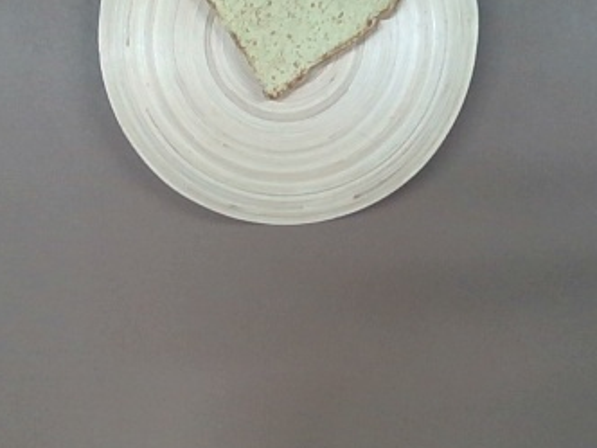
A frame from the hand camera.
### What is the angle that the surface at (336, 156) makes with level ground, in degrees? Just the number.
11

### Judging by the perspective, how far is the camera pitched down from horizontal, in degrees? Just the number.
79

